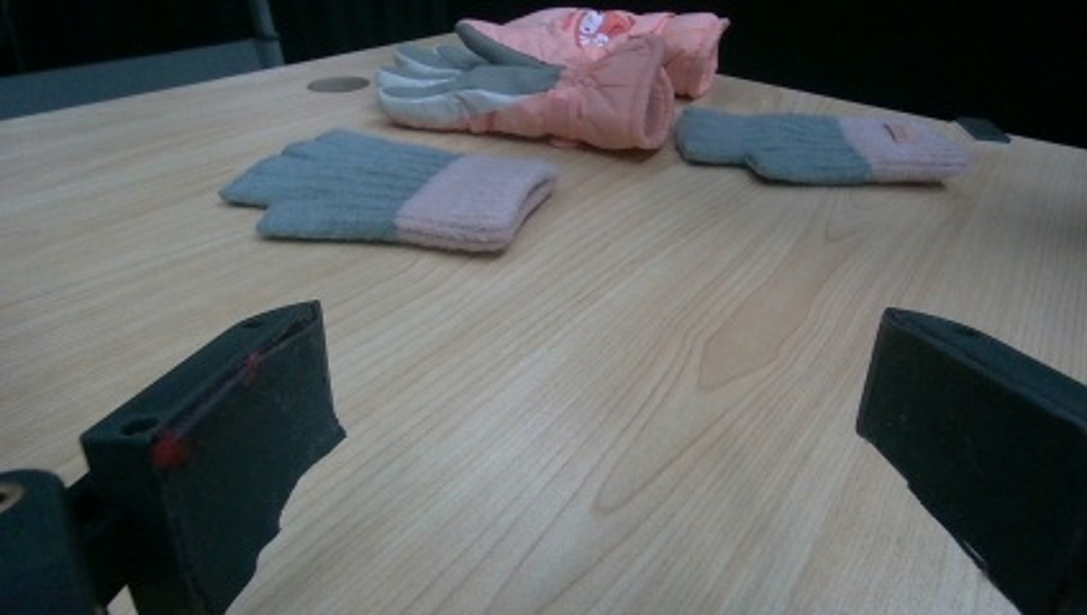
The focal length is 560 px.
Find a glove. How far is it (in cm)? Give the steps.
Pixel: (829, 149)
Opposite edges: (677, 142), (968, 157)
Size in pixels = sqrt((968 - 677)**2 + (157 - 142)**2) = 291 px
Actual size ~ 16.1 cm
Depth = focal length * actual size / size in pixels = 560 * 16.1 / 291 = 31.0 cm
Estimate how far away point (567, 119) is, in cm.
32.7
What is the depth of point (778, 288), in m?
0.230
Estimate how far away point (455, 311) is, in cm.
21.3
